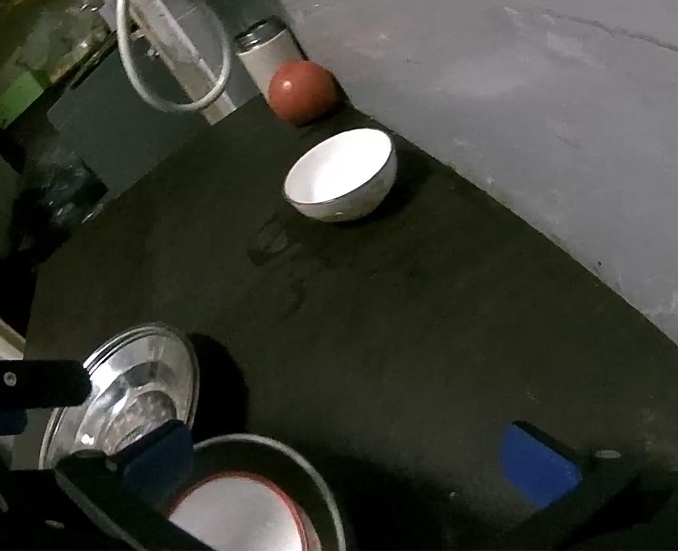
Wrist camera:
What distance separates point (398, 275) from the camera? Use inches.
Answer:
~12.1 inches
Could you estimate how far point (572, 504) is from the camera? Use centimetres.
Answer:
~6.6 centimetres
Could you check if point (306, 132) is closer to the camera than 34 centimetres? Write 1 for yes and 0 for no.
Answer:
0
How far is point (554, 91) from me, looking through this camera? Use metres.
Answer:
~0.186 metres
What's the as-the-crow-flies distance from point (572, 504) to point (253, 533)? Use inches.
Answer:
~6.2 inches
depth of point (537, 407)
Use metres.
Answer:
~0.210 metres
